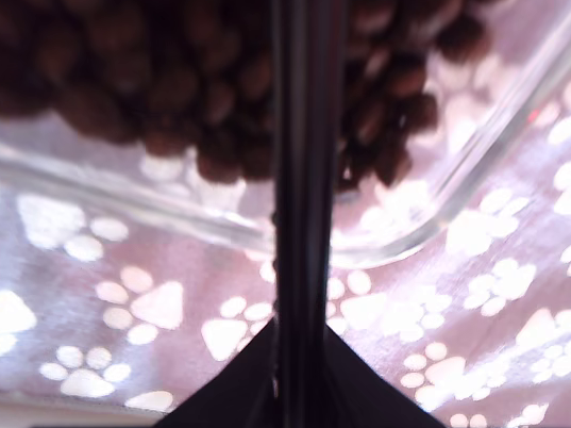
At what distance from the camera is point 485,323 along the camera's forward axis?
0.23m

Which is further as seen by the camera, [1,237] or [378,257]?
[378,257]

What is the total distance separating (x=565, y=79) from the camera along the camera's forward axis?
0.519 ft

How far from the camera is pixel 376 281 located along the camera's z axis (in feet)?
0.64

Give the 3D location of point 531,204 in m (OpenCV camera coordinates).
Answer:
(0.096, -0.003, 0.188)

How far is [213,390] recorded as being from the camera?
8.9 cm

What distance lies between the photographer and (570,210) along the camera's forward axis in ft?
0.64

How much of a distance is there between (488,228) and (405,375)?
89 millimetres

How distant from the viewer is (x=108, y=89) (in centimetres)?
8.0

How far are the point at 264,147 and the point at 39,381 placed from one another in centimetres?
15.3

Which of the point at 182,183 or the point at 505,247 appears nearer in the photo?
the point at 182,183

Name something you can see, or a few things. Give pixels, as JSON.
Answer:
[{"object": "clear rectangular glass dish", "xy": [473, 184]}, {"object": "black plastic spoon", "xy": [303, 162]}]

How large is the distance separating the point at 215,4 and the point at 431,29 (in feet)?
0.13

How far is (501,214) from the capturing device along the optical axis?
188 mm

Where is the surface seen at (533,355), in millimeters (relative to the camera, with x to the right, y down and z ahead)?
(129, 73, 249)

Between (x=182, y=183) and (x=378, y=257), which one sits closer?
(x=182, y=183)

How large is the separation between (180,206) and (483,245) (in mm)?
122

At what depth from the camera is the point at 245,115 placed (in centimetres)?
9.1
